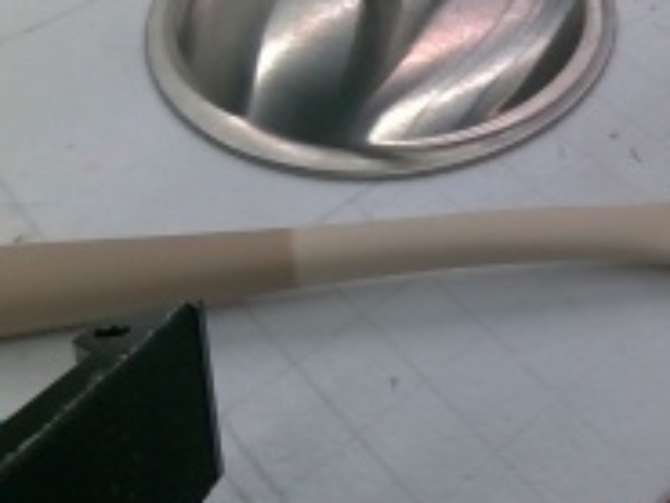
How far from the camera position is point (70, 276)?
0.19 meters

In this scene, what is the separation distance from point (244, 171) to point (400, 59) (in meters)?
0.06

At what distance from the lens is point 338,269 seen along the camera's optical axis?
0.18 m

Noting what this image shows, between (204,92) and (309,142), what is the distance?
3.8 cm

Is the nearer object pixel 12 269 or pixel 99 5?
pixel 12 269

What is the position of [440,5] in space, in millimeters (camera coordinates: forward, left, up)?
(251, -34, 78)

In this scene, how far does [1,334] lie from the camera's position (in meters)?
0.20

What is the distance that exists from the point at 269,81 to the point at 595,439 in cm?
14.1

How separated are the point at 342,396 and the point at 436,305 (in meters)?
0.03

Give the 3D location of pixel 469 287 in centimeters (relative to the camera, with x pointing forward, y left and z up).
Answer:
(19.1, -3.3, -0.9)

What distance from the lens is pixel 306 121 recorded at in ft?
0.75

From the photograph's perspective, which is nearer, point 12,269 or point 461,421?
point 461,421

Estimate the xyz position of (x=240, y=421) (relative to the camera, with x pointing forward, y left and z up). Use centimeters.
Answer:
(17.9, 2.0, -3.8)

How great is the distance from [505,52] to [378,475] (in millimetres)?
136

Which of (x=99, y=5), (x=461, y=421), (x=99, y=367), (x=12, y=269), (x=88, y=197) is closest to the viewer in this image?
(x=99, y=367)

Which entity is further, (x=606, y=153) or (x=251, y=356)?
(x=606, y=153)

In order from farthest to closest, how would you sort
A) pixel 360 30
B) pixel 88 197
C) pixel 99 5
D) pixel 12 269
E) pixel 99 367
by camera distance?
pixel 99 5
pixel 360 30
pixel 88 197
pixel 12 269
pixel 99 367

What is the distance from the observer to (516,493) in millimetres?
158

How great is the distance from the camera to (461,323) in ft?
0.61

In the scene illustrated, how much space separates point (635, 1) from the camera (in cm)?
25.0

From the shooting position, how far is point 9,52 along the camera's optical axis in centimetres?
26.9

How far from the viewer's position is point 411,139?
0.22 meters

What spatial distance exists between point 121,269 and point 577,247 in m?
0.10
